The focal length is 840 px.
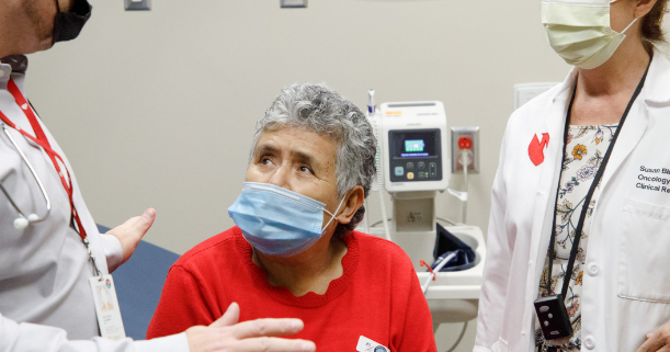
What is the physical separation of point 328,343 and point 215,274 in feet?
0.75

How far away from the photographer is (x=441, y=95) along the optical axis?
2.83 m

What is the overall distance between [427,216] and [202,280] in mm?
975

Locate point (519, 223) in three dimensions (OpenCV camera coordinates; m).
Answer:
(0.35, 0.09, 1.62)

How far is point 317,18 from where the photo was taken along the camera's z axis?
278 cm

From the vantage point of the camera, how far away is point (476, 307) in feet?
7.20

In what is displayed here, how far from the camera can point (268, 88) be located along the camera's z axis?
2.81 meters

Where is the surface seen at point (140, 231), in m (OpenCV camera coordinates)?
(-0.35, 0.10, 1.50)

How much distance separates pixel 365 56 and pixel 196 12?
58cm

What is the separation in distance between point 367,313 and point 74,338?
23.1 inches

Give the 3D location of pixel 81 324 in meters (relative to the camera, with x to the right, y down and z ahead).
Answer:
(-0.33, 0.19, 1.08)

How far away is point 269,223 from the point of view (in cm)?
142

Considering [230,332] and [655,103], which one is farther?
[655,103]

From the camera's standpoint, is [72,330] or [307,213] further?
[307,213]

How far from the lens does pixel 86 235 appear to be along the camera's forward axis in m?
1.12

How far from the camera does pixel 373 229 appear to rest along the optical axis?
2.37 metres

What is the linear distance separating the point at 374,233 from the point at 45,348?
5.09ft

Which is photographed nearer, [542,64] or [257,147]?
[257,147]

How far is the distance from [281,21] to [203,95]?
36cm

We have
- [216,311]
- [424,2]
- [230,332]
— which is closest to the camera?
[230,332]

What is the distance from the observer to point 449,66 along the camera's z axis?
282cm

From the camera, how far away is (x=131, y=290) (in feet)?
7.92

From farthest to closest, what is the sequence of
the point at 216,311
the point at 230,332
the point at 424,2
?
the point at 424,2, the point at 216,311, the point at 230,332
